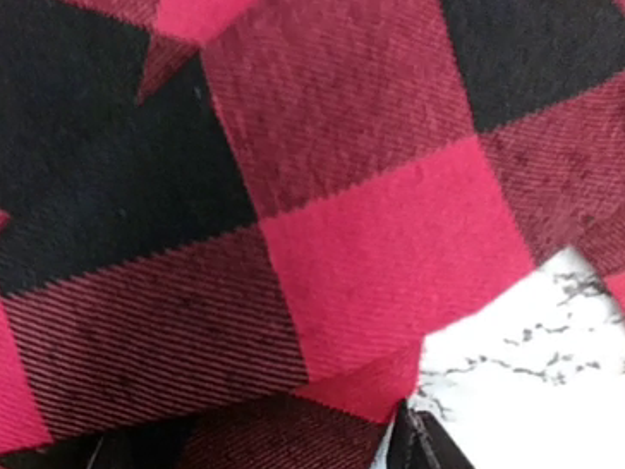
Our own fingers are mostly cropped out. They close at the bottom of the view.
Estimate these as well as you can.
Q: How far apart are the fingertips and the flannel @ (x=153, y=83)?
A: Approximately 66 millimetres.
